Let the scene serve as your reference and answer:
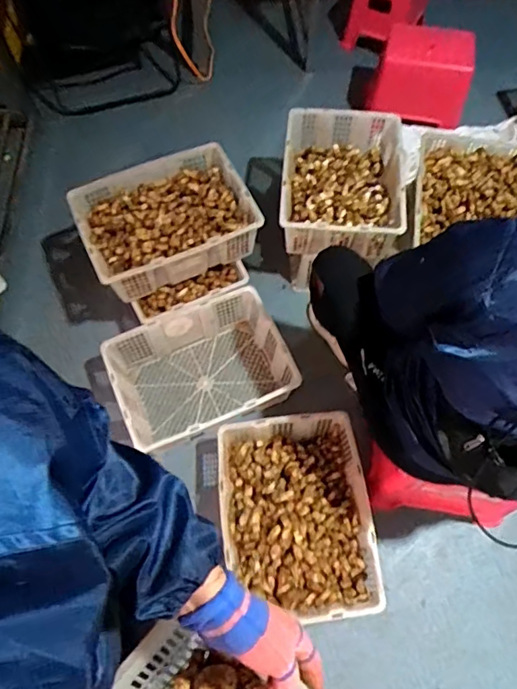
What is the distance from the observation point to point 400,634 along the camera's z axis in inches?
51.15

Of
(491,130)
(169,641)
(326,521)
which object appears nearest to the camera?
(169,641)

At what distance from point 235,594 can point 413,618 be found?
110.7 cm

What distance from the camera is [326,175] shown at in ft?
5.32

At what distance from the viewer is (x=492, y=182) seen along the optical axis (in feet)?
4.89

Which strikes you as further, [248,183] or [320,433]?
[248,183]

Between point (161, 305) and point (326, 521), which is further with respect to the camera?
point (161, 305)

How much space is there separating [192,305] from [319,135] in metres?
0.71

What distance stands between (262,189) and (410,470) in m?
1.27

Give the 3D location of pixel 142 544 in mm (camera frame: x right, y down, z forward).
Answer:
(-95, 163, 409)

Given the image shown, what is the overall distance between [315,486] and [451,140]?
3.855 ft

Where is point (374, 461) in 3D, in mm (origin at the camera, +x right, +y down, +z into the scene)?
(309, 311, 1337)

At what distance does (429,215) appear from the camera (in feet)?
4.83

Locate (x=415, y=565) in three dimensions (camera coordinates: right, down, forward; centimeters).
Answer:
(42.2, 59.6, 135.3)

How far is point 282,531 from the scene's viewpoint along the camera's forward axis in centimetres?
124.8

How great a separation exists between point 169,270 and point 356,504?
84.4 centimetres

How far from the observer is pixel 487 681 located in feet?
4.12

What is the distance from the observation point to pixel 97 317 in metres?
1.81

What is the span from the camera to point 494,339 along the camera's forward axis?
2.549ft

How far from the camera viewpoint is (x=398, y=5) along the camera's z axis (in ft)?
6.62

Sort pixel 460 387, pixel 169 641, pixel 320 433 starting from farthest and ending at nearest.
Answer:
pixel 320 433, pixel 460 387, pixel 169 641

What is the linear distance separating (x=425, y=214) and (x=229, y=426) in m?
0.83

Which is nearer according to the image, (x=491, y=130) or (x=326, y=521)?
(x=326, y=521)
